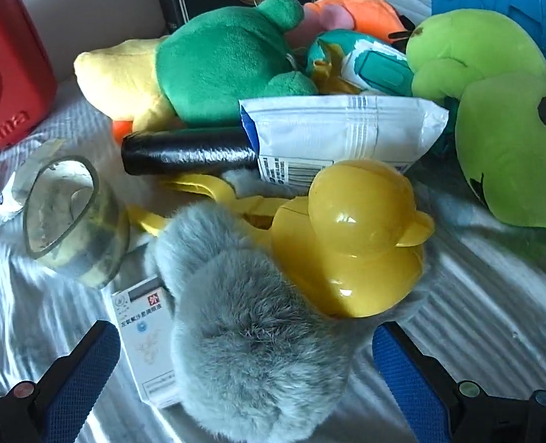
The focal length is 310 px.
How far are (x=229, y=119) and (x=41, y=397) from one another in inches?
7.78

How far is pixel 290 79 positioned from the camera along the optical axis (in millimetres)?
196

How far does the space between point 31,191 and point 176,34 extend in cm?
16.7

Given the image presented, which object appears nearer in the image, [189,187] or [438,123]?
[438,123]

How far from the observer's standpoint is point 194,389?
0.293 ft

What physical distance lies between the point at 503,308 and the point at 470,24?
0.665ft

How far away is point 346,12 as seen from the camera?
0.942ft

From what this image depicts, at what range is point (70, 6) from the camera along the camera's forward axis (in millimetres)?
366

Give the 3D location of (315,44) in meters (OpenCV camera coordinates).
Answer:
(0.039, -0.154, 0.236)

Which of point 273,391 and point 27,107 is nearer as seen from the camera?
point 273,391

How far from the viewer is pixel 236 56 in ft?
0.63

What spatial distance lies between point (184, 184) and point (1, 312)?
0.614 feet

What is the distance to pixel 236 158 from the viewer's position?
181mm

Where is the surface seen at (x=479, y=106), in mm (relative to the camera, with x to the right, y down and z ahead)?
(125, -70, 146)

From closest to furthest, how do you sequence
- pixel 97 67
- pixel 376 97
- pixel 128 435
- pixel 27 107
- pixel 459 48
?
1. pixel 376 97
2. pixel 128 435
3. pixel 459 48
4. pixel 97 67
5. pixel 27 107

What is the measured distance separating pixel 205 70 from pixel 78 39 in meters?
0.45

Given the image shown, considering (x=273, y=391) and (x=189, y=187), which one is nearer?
(x=273, y=391)

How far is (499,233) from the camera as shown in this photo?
17.9cm

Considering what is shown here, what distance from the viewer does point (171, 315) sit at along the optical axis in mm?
136

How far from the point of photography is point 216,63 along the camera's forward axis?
0.19 m

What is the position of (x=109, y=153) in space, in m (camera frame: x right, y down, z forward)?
(-0.159, -0.069, 0.268)

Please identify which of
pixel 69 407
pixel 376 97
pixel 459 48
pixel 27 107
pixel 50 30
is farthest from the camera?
pixel 50 30
